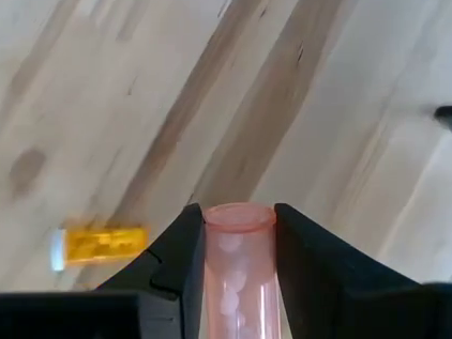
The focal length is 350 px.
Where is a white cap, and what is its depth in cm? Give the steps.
Position in the image: (58, 235)
Opposite edges: (57, 230), (57, 271)
Span in the image = 271 - 230 = 41 px
Physical span ~ 2.9 cm
Distance = focal length * physical span / span in the image = 350 * 2.9 / 41 = 24.8 cm
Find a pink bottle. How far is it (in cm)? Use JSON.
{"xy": [241, 287], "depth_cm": 9.5}
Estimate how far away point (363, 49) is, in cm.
27.9
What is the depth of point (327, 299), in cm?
6.5
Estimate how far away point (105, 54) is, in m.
0.235
